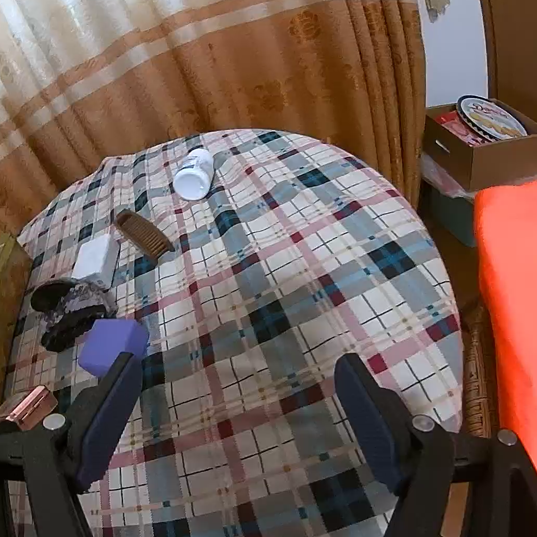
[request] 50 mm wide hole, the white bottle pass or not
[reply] Yes.
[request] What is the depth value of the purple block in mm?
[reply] 195
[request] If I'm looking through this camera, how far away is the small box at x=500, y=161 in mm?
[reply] 581
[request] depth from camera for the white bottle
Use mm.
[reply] 290
